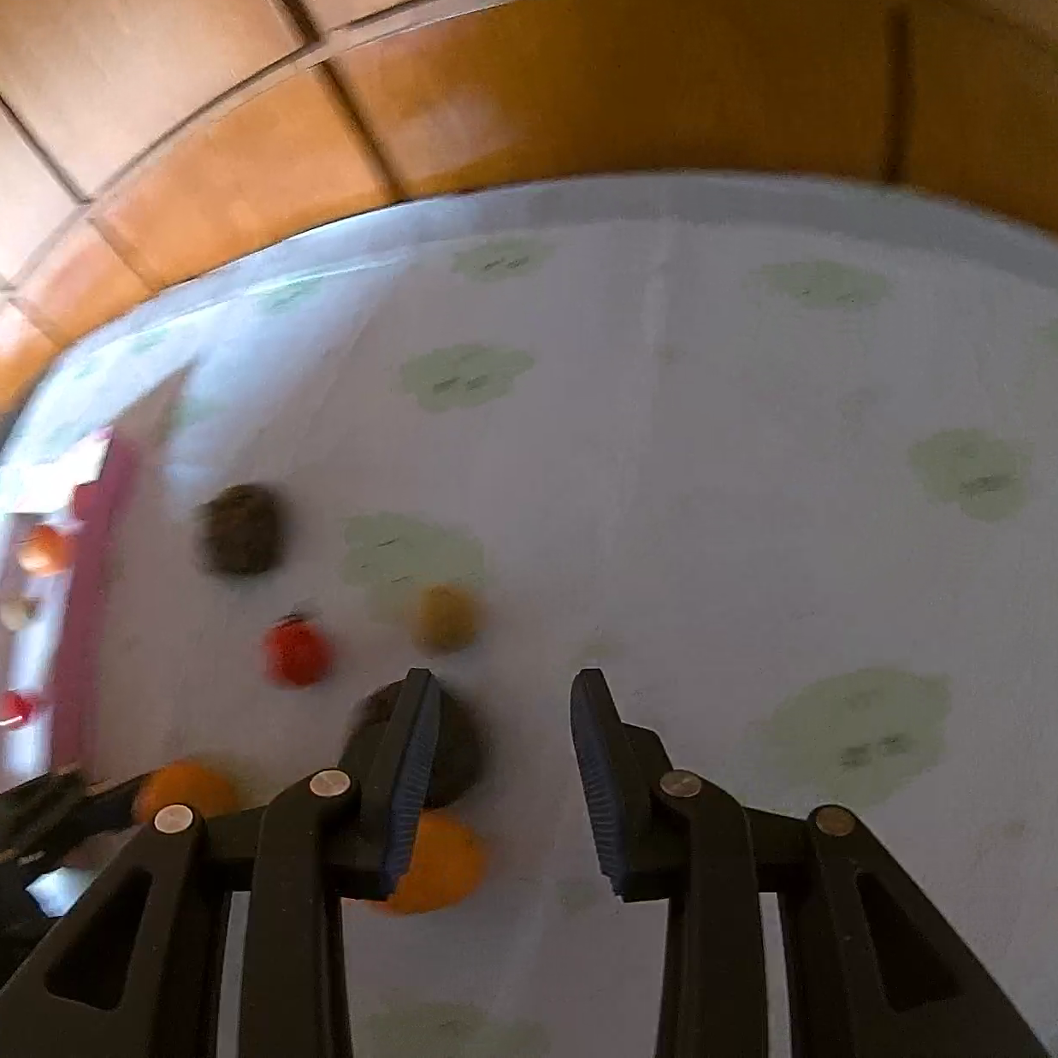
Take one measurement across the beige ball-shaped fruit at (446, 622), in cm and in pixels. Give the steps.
Real size ≈ 2.3 cm
Edges: (446, 584), (446, 651)
Size in pixels = 651 − 584 = 67 px
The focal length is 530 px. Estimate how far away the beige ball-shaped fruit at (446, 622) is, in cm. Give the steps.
Distance from the camera = focal length × real size ÷ size in pixels = 530 × 2.3 ÷ 67 = 18.2 cm
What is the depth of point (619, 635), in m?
0.170
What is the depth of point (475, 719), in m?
0.171
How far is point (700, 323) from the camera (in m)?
0.217
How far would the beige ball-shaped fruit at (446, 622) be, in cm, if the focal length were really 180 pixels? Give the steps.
Distance from the camera = focal length × real size ÷ size in pixels = 180 × 2.3 ÷ 67 = 6.2 cm
